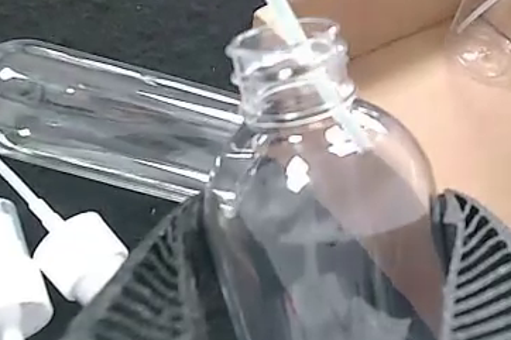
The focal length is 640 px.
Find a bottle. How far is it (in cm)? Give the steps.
Position in the image: (62, 109)
Endpoints: (60, 169), (91, 56)
Span in the image = √((91 - 60)² + (169 - 56)²) = 117 px
Physical span ≈ 4.1 cm
Distance from the camera = focal length × physical span / span in the image = 640 × 4.1 / 117 = 22.4 cm
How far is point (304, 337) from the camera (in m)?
0.120
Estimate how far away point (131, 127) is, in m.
0.217
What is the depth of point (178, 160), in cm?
21.7
